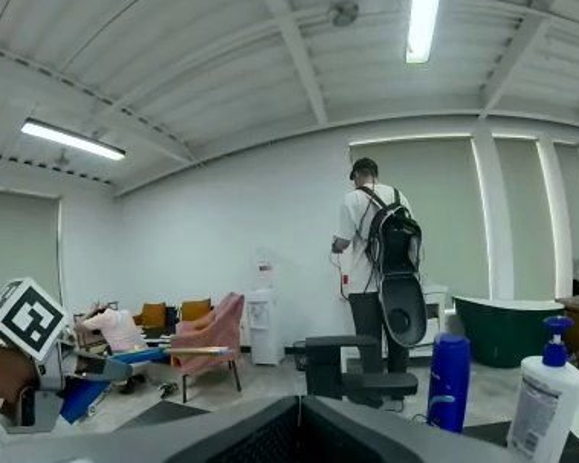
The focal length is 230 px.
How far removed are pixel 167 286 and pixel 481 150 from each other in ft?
15.161

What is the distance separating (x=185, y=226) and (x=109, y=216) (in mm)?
1744

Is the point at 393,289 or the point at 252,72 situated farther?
the point at 252,72

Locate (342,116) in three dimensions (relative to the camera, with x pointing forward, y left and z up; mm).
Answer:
(2590, -592, 1331)

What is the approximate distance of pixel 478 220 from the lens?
2.286m

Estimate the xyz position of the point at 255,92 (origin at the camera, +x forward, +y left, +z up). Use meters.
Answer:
(2.322, 0.348, 1.451)

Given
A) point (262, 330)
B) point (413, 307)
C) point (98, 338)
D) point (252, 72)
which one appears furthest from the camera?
point (98, 338)

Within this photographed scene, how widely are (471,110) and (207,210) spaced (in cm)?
352.2

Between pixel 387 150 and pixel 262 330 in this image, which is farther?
pixel 387 150

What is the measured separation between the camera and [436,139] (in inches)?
100.94

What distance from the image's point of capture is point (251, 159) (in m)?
3.119

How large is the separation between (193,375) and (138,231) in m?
2.655

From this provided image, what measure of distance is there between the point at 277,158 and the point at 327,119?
30.71 inches

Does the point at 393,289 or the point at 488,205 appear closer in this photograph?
the point at 393,289

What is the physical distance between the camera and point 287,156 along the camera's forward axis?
297.1 centimetres

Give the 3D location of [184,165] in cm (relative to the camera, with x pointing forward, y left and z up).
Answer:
(324.8, 150.3, 98.3)

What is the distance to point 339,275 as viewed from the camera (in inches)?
100.02

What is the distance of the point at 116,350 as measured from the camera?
5.621 feet

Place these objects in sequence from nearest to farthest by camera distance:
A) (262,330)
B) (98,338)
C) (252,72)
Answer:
1. (252,72)
2. (262,330)
3. (98,338)

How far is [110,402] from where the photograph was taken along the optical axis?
139.4 cm

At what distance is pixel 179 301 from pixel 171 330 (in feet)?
1.785

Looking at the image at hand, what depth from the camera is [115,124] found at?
2.096 m

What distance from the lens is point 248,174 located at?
3096 mm
